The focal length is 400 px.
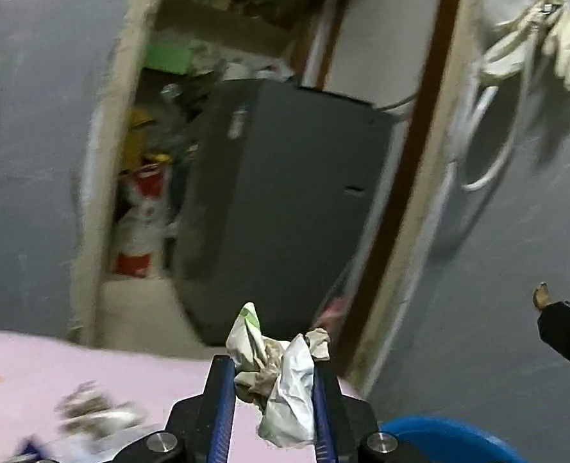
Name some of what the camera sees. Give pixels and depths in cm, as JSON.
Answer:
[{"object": "blue bin", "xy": [465, 444], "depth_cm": 44.1}]

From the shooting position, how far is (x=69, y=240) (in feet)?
2.033

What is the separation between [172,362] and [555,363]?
737 millimetres

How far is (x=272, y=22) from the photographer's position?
1.833 meters

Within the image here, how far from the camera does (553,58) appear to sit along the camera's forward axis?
62.5 cm

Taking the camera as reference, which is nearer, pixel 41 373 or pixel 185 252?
pixel 41 373

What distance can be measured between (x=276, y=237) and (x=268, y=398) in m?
1.091

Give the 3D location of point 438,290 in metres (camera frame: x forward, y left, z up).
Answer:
(0.976, -0.406, -0.148)

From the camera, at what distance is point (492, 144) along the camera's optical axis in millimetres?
841

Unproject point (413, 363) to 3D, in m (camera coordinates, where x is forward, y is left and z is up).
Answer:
(1.003, -0.358, -0.357)

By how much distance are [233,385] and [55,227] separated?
63.0 centimetres

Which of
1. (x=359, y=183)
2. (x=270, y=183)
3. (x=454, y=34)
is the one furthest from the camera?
(x=359, y=183)

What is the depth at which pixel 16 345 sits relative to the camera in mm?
256

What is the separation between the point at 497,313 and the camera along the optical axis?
0.797 m

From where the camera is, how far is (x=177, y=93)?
1.536m

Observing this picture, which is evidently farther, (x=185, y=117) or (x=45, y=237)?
(x=185, y=117)

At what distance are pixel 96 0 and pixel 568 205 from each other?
962 millimetres

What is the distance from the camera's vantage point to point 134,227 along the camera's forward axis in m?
1.521
